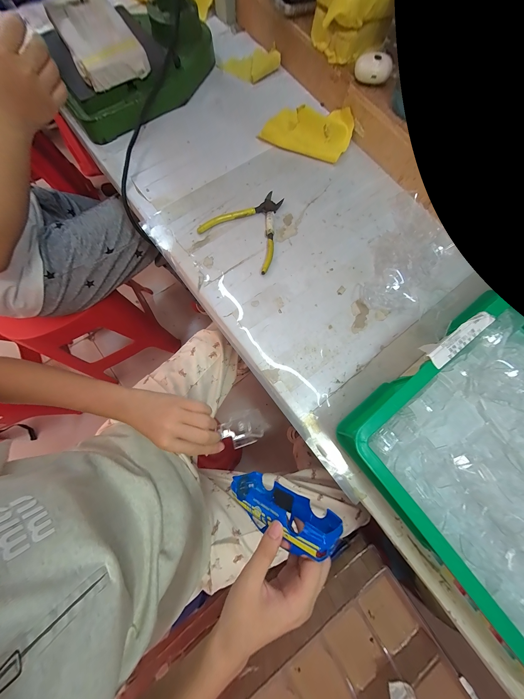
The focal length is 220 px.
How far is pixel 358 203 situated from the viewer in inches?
16.16

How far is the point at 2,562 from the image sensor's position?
167mm

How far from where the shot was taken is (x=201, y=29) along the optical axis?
1.458 feet

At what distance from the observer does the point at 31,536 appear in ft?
0.612

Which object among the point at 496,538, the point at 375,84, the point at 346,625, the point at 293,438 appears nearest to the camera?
the point at 496,538

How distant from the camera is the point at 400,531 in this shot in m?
0.291

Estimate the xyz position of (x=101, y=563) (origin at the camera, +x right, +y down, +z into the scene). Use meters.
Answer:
(-0.158, 0.211, 0.221)

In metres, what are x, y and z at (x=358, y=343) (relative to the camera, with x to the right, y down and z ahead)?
(0.150, -0.009, 0.347)

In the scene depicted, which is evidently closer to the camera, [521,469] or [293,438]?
[521,469]

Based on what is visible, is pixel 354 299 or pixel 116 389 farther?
pixel 354 299

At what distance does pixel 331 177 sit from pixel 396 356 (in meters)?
0.349

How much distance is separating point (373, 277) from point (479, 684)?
1.484 meters

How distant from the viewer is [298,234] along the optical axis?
38.9cm

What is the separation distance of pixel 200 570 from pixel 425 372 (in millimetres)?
489

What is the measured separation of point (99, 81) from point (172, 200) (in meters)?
0.205

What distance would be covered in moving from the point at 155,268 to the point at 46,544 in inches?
42.19

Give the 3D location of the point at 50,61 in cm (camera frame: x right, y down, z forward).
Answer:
(-29.5, -40.1, 31.2)

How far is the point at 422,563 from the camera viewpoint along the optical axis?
28.5cm

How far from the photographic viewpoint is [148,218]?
1.237 ft

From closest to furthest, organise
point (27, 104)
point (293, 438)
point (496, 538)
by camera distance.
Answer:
point (496, 538), point (27, 104), point (293, 438)

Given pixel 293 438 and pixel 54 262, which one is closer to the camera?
pixel 54 262

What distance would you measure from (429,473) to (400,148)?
20.58 inches

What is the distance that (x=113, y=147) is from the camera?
1.364 feet
